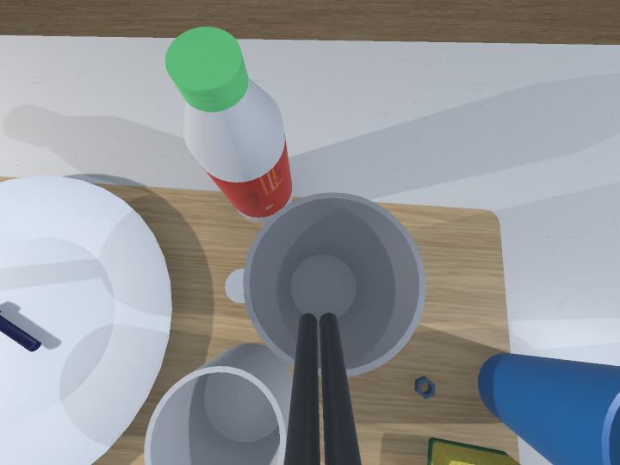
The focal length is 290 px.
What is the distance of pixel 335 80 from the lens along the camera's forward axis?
0.285 metres

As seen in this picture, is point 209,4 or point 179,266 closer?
point 179,266

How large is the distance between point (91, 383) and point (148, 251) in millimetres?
105

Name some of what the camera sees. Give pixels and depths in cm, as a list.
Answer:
- cup (336,276): 23.6 cm
- plate (79,317): 22.8 cm
- mug (225,412): 21.3 cm
- bolt (18,335): 21.6 cm
- nut (430,389): 21.7 cm
- bottle (231,122): 13.0 cm

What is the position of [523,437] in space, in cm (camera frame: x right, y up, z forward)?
(13.0, -12.4, 17.3)

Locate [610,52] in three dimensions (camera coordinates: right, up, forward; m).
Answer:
(0.310, 0.186, 0.294)

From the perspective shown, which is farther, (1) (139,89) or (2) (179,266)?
(1) (139,89)

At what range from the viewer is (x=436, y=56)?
292mm

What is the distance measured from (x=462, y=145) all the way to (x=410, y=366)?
203mm

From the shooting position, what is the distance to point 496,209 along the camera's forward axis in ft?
0.838

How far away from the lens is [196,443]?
0.183 meters

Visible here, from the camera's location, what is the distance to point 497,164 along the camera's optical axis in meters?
0.265

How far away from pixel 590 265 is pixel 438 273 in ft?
0.432

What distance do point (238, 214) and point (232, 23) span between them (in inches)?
51.24

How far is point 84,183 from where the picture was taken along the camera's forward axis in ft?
0.789

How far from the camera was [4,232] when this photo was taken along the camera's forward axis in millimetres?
240

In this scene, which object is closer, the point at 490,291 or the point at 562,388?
the point at 562,388

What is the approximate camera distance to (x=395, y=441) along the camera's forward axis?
0.212m
